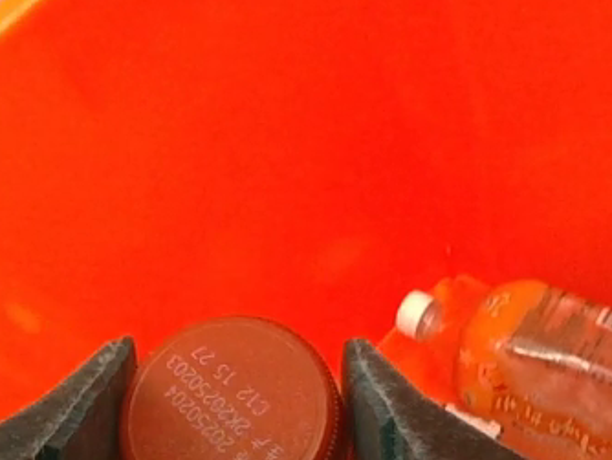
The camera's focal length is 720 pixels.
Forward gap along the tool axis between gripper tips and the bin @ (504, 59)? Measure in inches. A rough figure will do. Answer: 8 in
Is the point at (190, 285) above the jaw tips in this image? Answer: Yes
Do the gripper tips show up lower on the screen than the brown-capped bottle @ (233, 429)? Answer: No
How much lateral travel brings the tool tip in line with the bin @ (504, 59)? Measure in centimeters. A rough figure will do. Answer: Right by 12 cm
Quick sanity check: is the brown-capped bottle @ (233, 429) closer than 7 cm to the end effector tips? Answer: Yes
